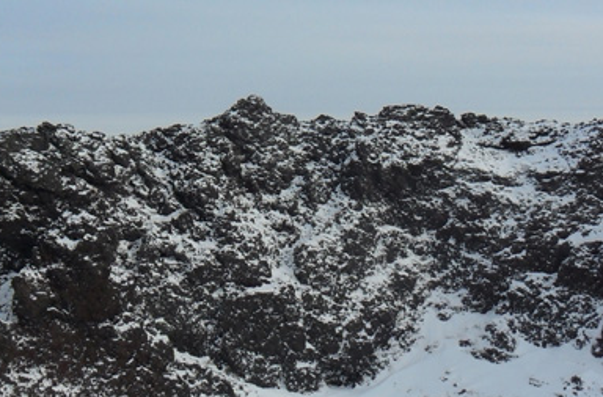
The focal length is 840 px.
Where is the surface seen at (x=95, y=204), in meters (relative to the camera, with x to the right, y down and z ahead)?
(-8.01, 0.26, 33.67)

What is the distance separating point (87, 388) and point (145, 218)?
786 centimetres

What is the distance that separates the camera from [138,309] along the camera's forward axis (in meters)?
32.2

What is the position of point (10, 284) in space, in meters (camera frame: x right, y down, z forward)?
(-10.45, 3.13, 31.29)

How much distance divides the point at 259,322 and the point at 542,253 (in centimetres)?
1306

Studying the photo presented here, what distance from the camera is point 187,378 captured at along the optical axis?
31.3 m

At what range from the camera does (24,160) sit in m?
33.3

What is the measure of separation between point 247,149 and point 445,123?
431 inches

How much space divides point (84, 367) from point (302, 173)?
14608 mm

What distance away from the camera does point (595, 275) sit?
3518 cm

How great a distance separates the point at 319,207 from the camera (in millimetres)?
38784

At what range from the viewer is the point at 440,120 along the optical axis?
143 feet

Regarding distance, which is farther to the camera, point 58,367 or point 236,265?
point 236,265

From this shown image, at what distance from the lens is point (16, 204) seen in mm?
32738

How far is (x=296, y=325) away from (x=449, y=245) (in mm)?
8740

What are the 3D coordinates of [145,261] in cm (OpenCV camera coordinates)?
(-608, 248, 3359)

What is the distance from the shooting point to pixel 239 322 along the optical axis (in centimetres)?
3357

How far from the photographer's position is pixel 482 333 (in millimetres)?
34895

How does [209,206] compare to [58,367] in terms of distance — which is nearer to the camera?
[58,367]

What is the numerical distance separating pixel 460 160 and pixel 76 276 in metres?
19.5

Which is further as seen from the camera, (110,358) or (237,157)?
(237,157)
